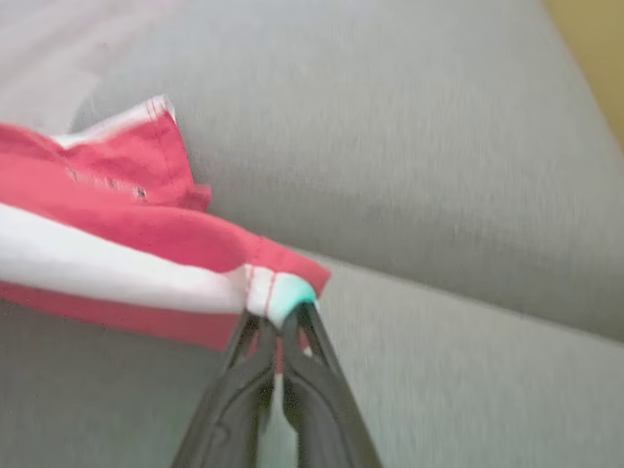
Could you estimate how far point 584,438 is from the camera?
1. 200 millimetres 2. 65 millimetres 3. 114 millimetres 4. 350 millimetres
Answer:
1.
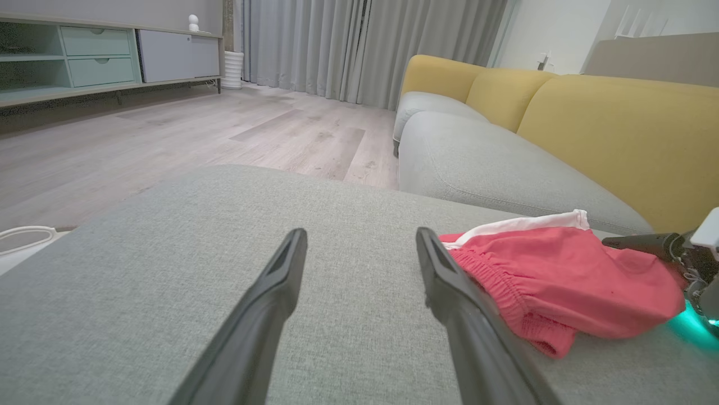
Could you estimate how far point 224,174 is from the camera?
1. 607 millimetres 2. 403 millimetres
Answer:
2.
